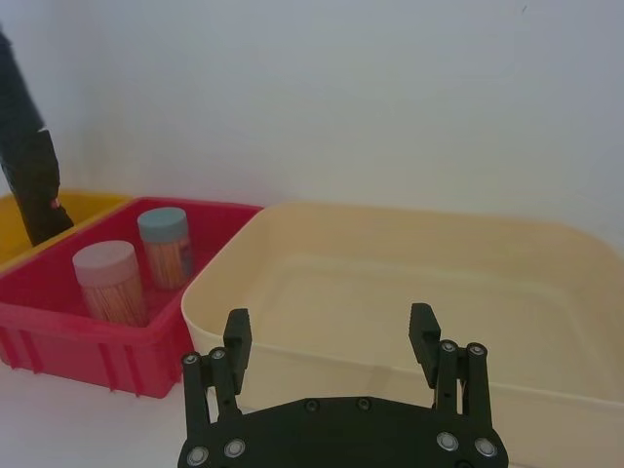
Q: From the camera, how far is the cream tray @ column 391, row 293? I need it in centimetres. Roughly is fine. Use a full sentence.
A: From the lens, the cream tray @ column 391, row 293 is about 42 centimetres away.
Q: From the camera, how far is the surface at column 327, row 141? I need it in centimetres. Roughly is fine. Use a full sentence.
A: From the lens, the surface at column 327, row 141 is about 43 centimetres away.
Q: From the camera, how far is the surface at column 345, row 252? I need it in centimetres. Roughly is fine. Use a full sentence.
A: From the lens, the surface at column 345, row 252 is about 47 centimetres away.
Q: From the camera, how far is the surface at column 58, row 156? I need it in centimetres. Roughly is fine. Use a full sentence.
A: From the lens, the surface at column 58, row 156 is about 52 centimetres away.
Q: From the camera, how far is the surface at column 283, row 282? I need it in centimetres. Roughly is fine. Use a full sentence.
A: From the lens, the surface at column 283, row 282 is about 44 centimetres away.
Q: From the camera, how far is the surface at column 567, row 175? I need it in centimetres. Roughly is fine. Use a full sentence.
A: From the lens, the surface at column 567, row 175 is about 40 centimetres away.
